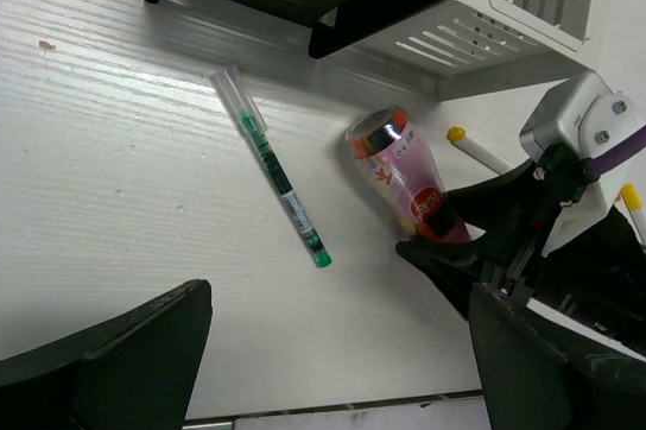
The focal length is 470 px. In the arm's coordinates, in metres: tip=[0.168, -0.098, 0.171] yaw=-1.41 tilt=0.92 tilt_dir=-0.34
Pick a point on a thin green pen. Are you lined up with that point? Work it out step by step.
Thin green pen: pixel (238, 101)
Going straight down, the gripper lands at: (207, 242)
Error right in the picture: about 0.019 m
Error up in the picture: about 0.085 m
Picture right, in the arm's axes = (cos(yaw), sin(yaw)) = (cos(-1.41), sin(-1.41)) = (0.160, -0.987)
Picture up, in the arm's axes = (-sin(yaw), cos(yaw)) = (0.987, 0.160)
Move = error right * picture right + error up * picture up = 0.019 * (0.160, -0.987) + 0.085 * (0.987, 0.160) = (0.087, -0.005) m
Goal = tip + move = (0.168, -0.098) + (0.087, -0.005) = (0.255, -0.103) m
Length of the move = sqrt(0.087^2 + (-0.005)^2) = 0.087 m
Lined up (within 0.02 m)? 0.087 >= 0.02, so no
